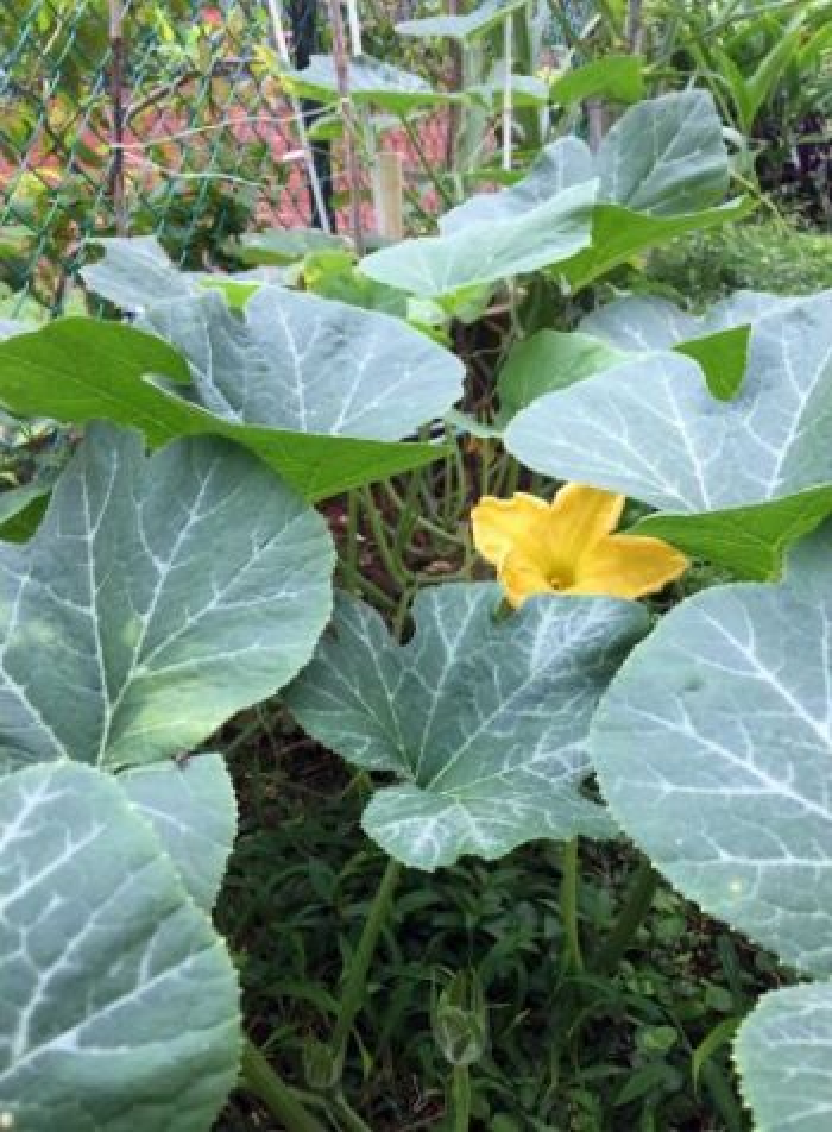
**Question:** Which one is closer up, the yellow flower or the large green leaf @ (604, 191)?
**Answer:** the yellow flower

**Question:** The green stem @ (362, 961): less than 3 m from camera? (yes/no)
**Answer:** yes

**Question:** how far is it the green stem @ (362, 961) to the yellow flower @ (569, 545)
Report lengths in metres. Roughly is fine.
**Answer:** 0.3 m

